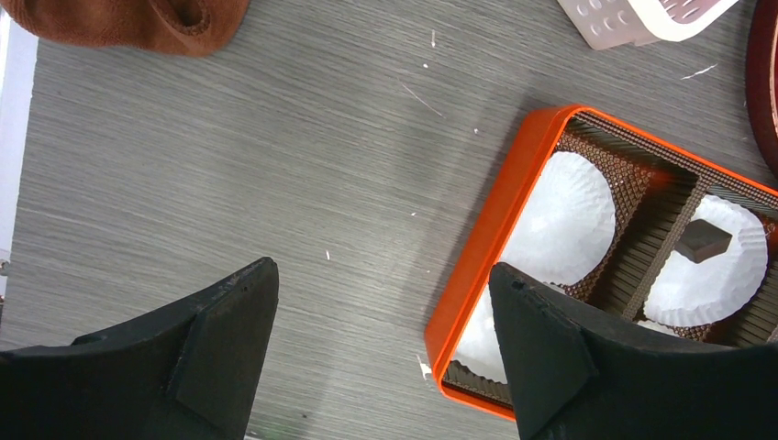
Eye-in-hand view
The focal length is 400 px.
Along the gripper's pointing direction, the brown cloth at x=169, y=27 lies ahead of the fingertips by 0.146m.
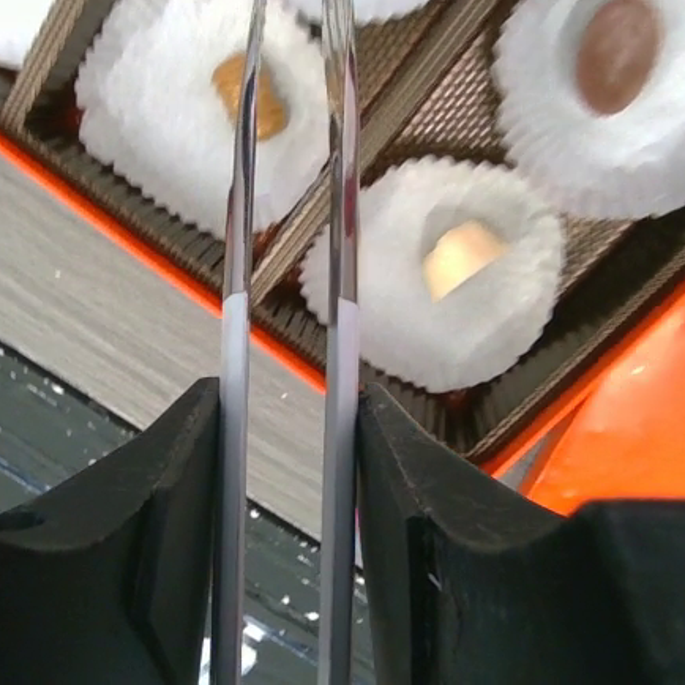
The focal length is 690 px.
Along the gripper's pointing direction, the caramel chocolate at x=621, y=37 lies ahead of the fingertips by 0.124m.
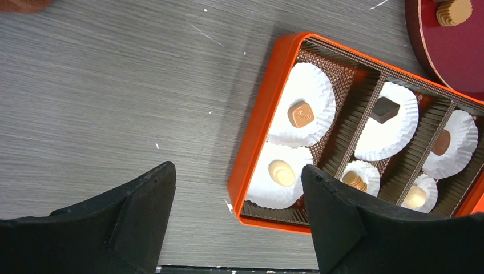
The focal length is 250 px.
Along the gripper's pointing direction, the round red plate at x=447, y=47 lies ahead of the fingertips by 0.196m.
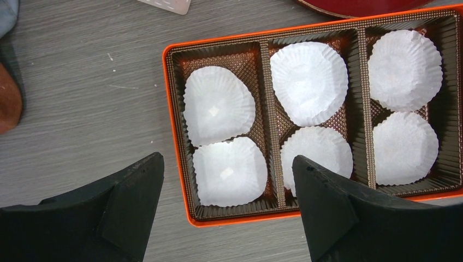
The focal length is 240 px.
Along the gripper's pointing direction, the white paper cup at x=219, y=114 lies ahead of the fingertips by 0.126m.
